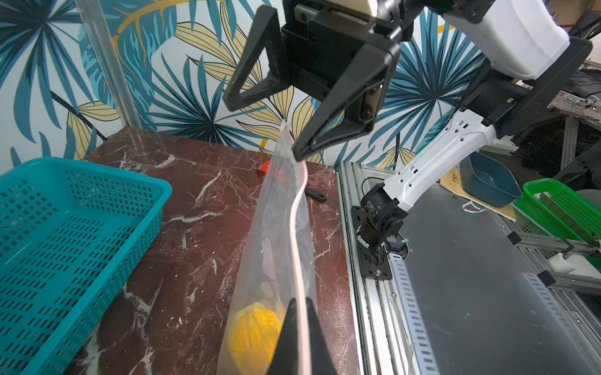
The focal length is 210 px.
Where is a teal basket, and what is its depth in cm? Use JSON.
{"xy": [82, 212], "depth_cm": 44.5}
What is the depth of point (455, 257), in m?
0.558
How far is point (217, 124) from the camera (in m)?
0.711
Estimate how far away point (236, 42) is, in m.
0.558
